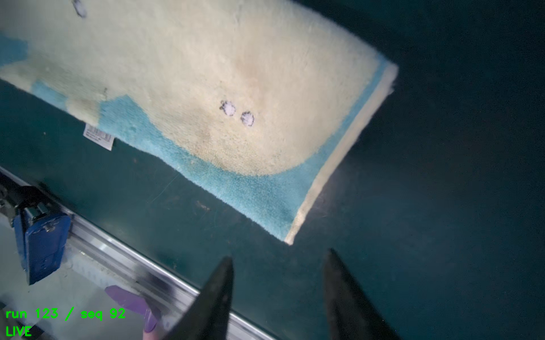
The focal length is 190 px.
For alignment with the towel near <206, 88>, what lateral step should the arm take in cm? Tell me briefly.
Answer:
Best guess: 4.1cm to the left.
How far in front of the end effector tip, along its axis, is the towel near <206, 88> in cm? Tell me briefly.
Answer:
Approx. 6.7cm.
